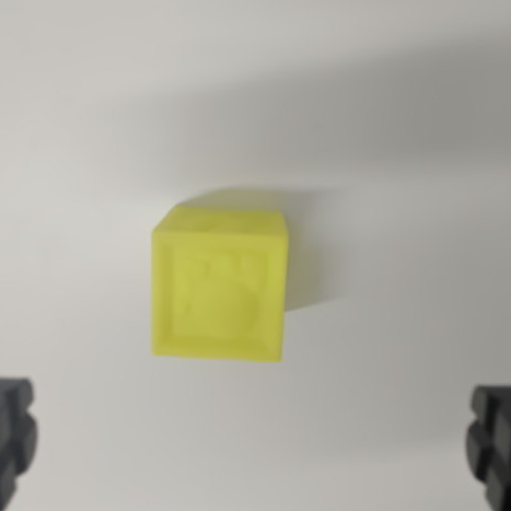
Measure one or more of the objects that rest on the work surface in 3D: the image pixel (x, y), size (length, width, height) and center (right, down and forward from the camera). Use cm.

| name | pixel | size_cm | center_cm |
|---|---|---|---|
| yellow cube | [219, 276] | [5.5, 5.3, 4.9] | [-1.5, 1.0, 24.9] |

